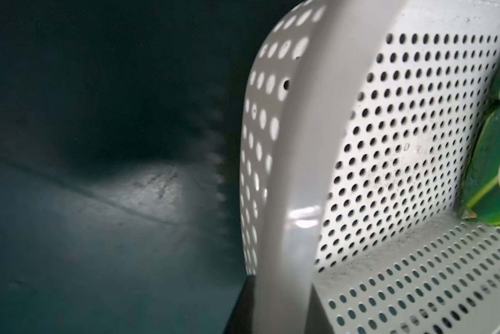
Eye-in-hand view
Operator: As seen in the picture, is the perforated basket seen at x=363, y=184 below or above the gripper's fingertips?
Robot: Above
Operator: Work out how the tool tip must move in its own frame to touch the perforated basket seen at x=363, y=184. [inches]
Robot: right: 2.4, down: 0.8 and forward: 3.7
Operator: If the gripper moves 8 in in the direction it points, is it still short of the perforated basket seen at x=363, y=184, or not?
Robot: No
